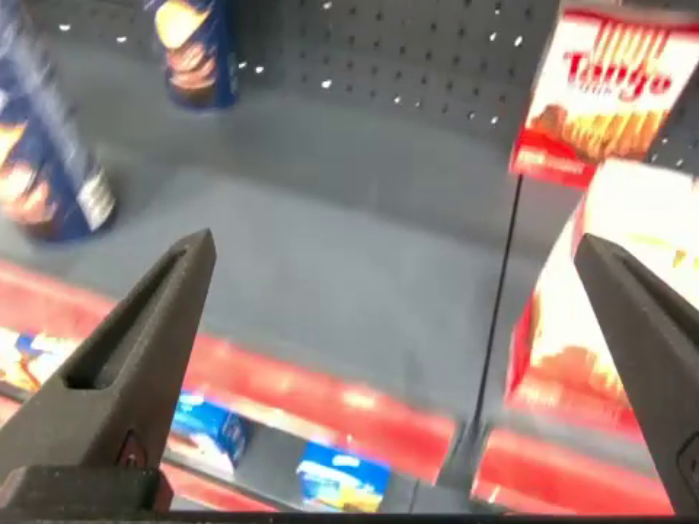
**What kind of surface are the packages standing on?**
They are on grey store shelves with red front edges.

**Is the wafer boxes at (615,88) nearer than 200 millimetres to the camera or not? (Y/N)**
N

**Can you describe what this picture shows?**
A gripper's two dark fingers reach toward a mostly empty grey store shelf with blue cylindrical packages on the left, red and white packages on the right, and blue boxes on a lower shelf.

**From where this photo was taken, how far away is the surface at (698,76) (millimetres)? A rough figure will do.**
379 millimetres

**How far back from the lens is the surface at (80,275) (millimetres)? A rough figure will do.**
331 millimetres

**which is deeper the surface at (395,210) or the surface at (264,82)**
the surface at (264,82)

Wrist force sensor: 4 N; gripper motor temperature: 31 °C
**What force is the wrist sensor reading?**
The wrist force sensor reads 4 N.

